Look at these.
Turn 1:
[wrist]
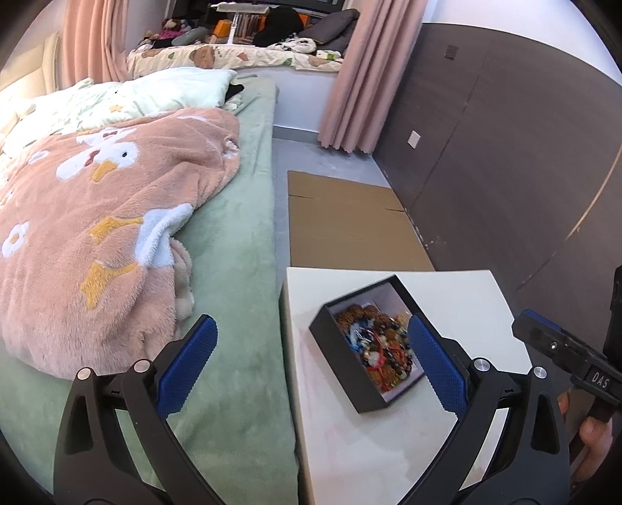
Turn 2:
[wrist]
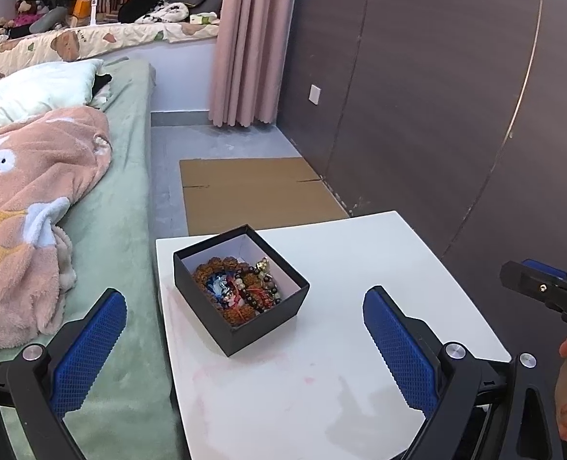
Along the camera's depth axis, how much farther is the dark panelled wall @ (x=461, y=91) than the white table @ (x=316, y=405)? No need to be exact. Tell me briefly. Something like 42 centimetres.
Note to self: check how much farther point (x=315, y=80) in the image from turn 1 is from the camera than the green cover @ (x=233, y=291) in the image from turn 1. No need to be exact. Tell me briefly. Around 103 centimetres, I think.
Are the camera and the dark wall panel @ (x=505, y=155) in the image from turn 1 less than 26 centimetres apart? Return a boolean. False
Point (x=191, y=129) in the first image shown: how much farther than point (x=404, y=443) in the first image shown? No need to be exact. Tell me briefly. Just about 18 centimetres.
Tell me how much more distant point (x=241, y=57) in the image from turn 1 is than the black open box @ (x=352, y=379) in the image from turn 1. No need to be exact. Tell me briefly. Around 91 centimetres, I think.
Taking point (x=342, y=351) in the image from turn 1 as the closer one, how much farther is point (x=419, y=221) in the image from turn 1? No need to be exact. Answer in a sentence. I'd say 100 centimetres.
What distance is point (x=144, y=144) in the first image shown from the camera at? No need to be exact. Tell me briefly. About 29 centimetres from the camera.
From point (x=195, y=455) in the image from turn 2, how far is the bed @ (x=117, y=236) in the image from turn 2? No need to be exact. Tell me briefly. Just about 32 centimetres.
